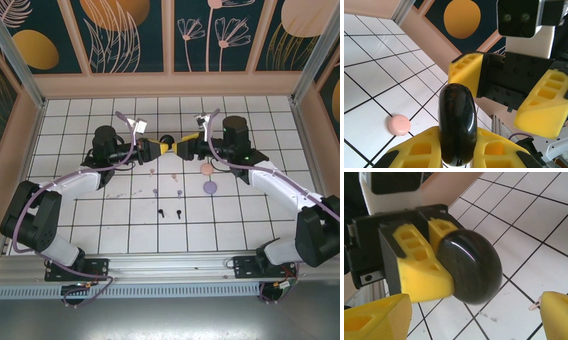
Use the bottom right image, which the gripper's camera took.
What's the span of the case at (471, 265) along its longest direction?
4.5 centimeters

Tell me if the case at (471, 265) would slide into a 2 centimeters opening without touching the sides. Answer yes or no.
no

